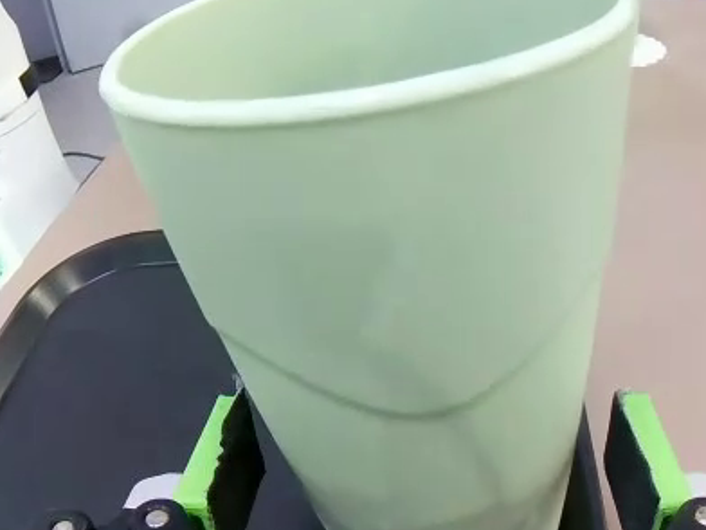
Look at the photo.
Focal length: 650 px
(1) Which is further off, the cup at pixel [416, 301] or pixel [20, 237]?
Solution: pixel [20, 237]
(2) Which is further off, pixel [155, 136] or pixel [579, 451]?
Solution: pixel [579, 451]
(3) Which is further off, pixel [38, 33] or pixel [4, 365]?
Solution: pixel [38, 33]
(4) how far away is pixel [206, 265] from the camera in this shot
Solution: 9.0 cm
(5) How far from the camera would you say pixel [651, 473] is?
Solution: 10.2 cm
(6) Please compute the straight-line distance between the cup at pixel [416, 301] and pixel [38, 33].
Solution: 459.8 cm
